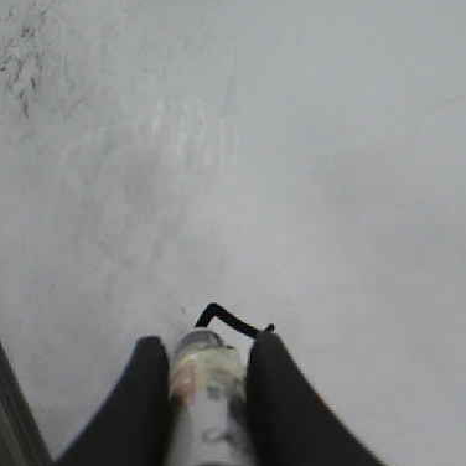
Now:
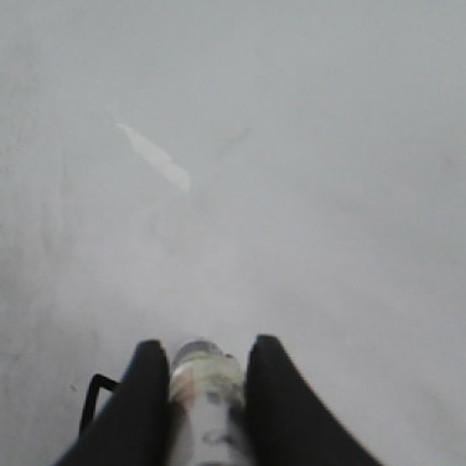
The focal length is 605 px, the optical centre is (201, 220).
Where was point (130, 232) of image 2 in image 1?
[289, 168]
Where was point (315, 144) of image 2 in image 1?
out of view
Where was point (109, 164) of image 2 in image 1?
[283, 93]
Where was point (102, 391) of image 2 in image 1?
[215, 319]
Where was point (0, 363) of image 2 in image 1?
[107, 265]
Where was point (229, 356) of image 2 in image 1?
[371, 320]
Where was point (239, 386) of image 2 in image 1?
on the gripper
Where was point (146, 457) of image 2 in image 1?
on the gripper
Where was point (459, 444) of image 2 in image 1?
out of view
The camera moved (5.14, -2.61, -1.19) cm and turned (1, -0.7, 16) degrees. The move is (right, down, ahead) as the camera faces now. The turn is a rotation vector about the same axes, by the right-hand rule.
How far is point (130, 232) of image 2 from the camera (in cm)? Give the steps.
In image 1: (289, 168)
Lens distortion: small
With the camera's turn undone = (289, 168) rotated by (-1, 0.7, -16) degrees = (280, 155)
Parallax in x = 280 - 130 = 150 px
Pixels from centre = 280 - 201 = 79 px
Depth = (focal length · move right - pixels from centre · move ahead) / parallax = (605 · 5.14 - 79 · (-1.19)) / 150 = (3109.7 - (-94.01)) / 150 = 3203.71 / 150 = 21.4 cm
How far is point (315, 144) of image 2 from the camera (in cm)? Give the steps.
In image 1: out of view, so can't triangulate
Depth by eye ≈ 18.9 cm
